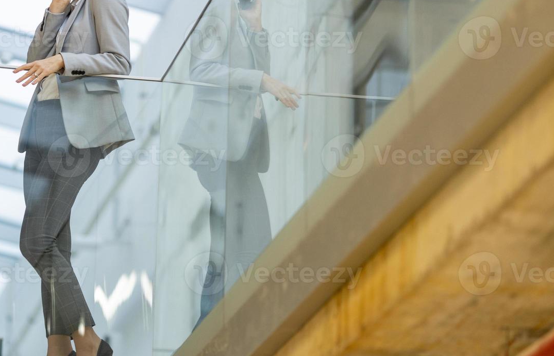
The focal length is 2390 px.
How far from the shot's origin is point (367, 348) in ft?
18.4

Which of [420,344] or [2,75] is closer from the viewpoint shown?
[420,344]

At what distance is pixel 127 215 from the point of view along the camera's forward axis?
9.26 metres

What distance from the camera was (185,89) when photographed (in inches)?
359

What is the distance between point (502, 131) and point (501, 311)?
0.98m

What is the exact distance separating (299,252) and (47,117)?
3232 millimetres

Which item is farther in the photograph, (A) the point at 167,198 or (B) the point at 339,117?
(A) the point at 167,198

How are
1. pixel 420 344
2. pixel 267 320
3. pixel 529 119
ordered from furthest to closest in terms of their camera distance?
pixel 267 320, pixel 420 344, pixel 529 119

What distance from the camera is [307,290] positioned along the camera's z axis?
5.89 m

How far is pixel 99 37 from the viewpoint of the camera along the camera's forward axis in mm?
9141

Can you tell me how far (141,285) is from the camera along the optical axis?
360 inches

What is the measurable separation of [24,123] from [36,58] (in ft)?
0.92

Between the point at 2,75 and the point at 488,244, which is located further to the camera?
the point at 2,75

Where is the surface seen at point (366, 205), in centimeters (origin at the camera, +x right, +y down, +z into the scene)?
(19, 6, 515)

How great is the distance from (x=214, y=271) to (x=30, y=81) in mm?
1383

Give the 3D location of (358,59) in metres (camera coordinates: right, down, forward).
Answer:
(0.19, -0.28, 5.62)

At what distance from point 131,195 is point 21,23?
11051mm

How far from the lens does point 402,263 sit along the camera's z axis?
494 centimetres

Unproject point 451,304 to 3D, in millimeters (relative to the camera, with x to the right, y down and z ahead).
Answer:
(365, 265, 5004)

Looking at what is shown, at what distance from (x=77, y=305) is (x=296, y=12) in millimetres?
2548

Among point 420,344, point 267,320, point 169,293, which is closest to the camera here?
point 420,344

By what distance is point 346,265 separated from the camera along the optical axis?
17.9ft

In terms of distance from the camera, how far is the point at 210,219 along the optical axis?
8124 mm
